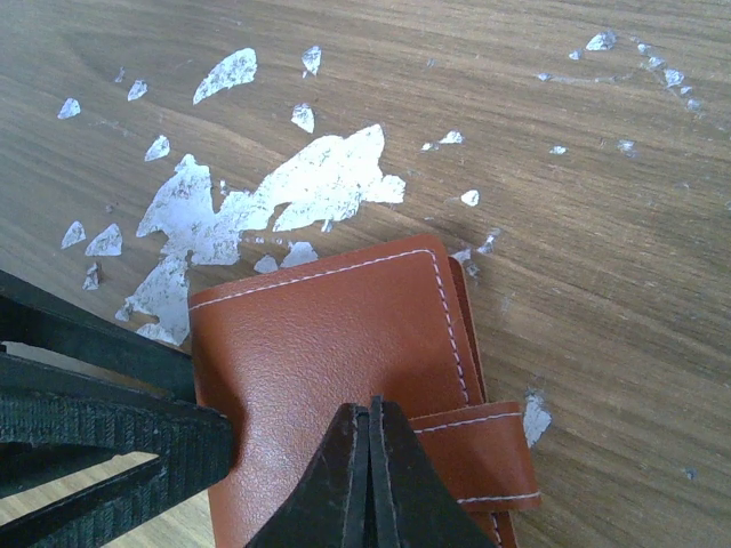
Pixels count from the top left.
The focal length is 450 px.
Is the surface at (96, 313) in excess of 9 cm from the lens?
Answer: Yep.
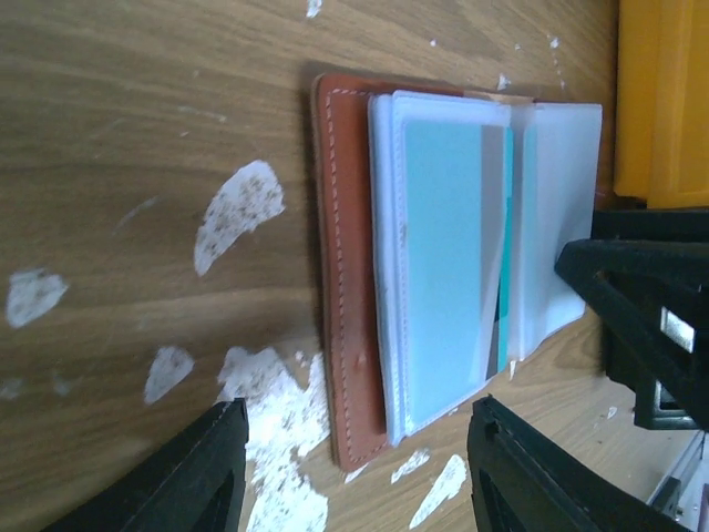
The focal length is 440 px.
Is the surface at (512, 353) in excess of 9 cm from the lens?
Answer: Yep.
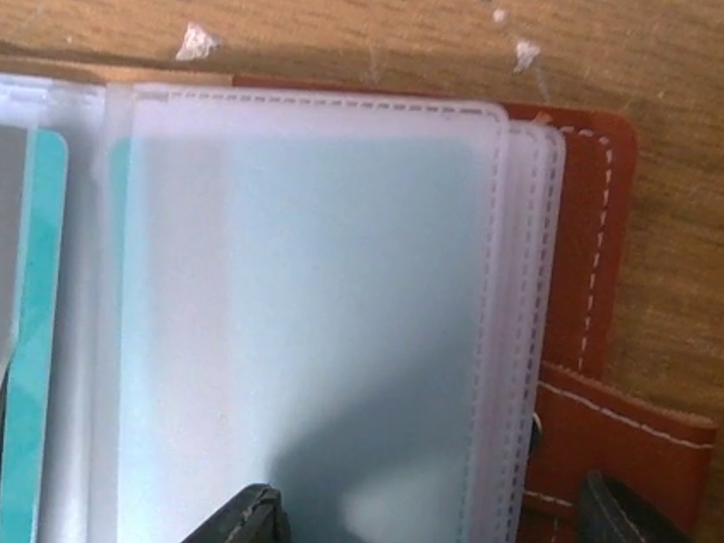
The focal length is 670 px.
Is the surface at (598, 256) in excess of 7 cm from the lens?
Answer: Yep.
